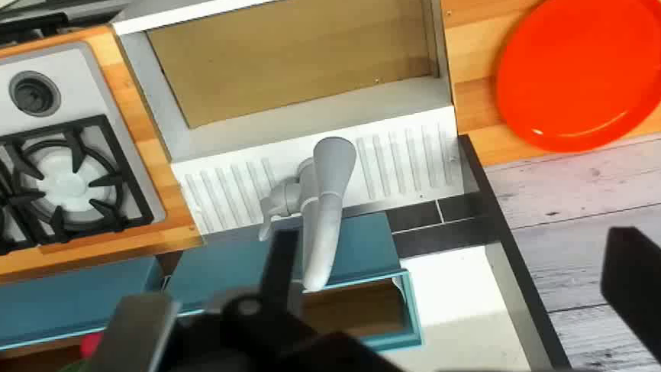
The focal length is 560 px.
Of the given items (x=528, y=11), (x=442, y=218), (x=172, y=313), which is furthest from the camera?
(x=442, y=218)

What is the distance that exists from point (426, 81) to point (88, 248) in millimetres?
487

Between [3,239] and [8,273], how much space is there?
2.60 inches

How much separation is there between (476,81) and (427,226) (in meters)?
0.18

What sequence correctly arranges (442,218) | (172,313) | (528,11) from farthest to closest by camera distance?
(442,218), (528,11), (172,313)

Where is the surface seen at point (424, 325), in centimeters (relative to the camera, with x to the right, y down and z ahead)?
(11.6, 17.1, 68.3)

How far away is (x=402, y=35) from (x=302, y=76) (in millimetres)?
130

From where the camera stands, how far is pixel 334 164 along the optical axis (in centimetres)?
64.5

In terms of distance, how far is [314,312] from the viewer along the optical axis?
679 mm

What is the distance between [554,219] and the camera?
606 millimetres

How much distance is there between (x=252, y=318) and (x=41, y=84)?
0.63 m

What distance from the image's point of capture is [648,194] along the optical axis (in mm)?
601

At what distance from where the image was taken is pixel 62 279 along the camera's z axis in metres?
0.73

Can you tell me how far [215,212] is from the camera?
70.7 centimetres

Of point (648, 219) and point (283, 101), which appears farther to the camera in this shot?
point (283, 101)

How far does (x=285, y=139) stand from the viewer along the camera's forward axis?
2.161 ft

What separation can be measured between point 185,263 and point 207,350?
61.2 cm

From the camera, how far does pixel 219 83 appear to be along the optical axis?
69.6cm

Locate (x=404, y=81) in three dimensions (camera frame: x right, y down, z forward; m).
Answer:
(0.091, -0.130, 0.690)

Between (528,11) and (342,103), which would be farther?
(342,103)

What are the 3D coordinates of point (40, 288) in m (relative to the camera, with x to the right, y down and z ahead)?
(-0.365, 0.129, 0.729)

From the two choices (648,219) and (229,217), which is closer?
(648,219)

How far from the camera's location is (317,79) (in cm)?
68.9
